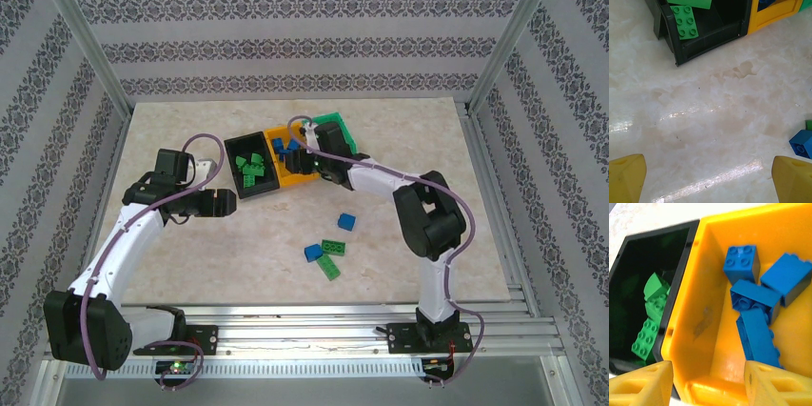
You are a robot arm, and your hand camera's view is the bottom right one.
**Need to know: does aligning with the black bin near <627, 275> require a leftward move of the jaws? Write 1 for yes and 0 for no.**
1

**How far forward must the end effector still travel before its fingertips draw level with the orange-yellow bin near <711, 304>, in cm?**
9.6

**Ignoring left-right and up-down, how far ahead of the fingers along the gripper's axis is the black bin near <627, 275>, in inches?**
5.9

